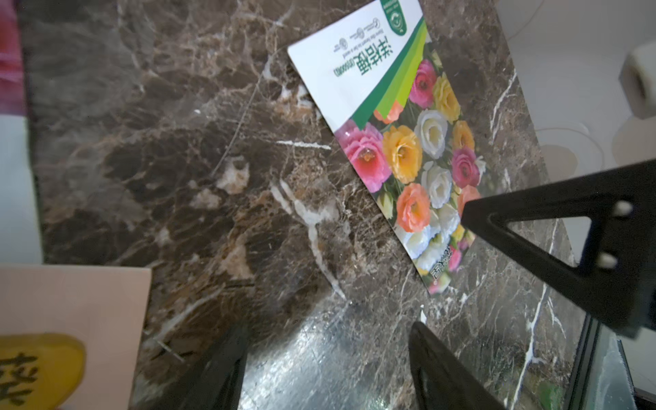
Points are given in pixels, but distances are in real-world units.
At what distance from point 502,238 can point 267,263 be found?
0.439ft

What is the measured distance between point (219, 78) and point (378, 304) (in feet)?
0.457

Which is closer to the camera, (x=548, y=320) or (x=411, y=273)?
(x=411, y=273)

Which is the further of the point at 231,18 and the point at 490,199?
the point at 490,199

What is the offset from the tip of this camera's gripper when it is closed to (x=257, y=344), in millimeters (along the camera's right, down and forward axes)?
(-31, 9, 9)

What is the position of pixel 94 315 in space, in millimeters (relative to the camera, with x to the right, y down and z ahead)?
(-78, 35, 77)

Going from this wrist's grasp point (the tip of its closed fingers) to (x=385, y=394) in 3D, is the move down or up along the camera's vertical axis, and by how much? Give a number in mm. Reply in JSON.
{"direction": "down", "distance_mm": 57}

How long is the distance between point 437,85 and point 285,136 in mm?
134

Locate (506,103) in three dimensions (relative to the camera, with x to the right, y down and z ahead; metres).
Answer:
(0.183, -0.096, 0.232)

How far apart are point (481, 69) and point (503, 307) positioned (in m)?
0.205

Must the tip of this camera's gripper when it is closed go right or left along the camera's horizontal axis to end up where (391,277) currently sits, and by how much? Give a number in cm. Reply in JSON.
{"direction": "right", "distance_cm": 4.1}

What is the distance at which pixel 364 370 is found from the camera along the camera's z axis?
132 millimetres

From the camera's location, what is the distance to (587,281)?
10.1 centimetres

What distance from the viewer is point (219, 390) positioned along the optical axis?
0.073m

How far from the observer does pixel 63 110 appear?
7.7cm

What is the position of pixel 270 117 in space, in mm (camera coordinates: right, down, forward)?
(-27, -40, 112)

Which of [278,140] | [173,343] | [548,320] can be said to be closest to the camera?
[173,343]

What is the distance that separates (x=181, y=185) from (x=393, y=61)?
0.479ft

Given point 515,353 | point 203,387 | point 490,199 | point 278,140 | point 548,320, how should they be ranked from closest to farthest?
1. point 203,387
2. point 278,140
3. point 490,199
4. point 515,353
5. point 548,320

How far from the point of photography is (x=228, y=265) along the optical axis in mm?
100

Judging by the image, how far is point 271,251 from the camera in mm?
109

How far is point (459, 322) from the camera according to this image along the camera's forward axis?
0.579ft

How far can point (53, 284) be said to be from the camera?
0.237 ft

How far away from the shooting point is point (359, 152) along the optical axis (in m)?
0.136

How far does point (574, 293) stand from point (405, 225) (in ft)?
0.265

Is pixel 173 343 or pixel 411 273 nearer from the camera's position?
pixel 173 343

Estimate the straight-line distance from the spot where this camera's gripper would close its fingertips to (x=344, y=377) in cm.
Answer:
4.9
